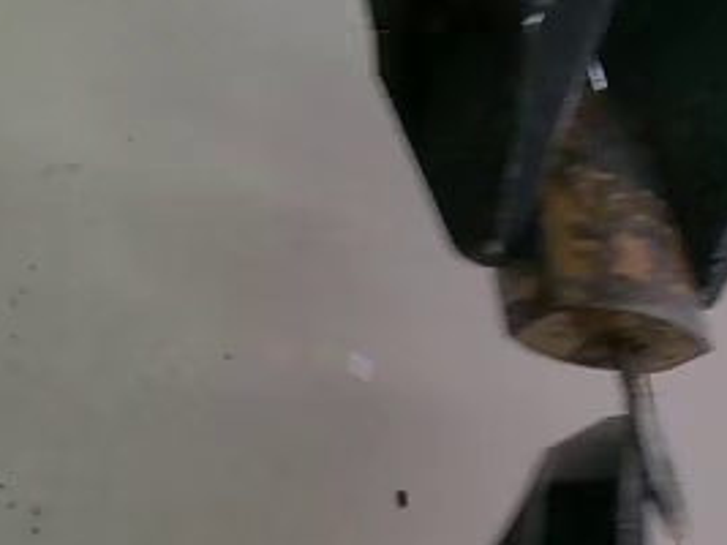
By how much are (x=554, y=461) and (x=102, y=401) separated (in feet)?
0.295

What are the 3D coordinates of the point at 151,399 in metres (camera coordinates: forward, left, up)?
(0.165, 0.031, -0.019)

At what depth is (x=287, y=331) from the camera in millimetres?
187

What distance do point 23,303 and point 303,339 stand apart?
47 mm

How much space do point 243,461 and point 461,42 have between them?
10.5 cm

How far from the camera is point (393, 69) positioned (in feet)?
0.282

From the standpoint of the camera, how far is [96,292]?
16.7 centimetres

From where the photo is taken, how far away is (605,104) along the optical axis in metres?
0.097

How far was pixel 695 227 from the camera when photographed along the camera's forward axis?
93 mm

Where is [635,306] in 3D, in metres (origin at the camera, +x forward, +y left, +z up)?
(0.085, -0.022, -0.003)

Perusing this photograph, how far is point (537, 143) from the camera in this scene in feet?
0.260

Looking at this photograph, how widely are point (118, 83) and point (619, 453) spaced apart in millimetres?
125

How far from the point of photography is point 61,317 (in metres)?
0.162

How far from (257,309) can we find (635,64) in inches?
3.87

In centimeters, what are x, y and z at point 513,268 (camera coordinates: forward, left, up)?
(8.8, -1.2, 0.0)

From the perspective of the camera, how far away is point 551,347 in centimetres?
8.9

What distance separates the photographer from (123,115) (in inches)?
7.24
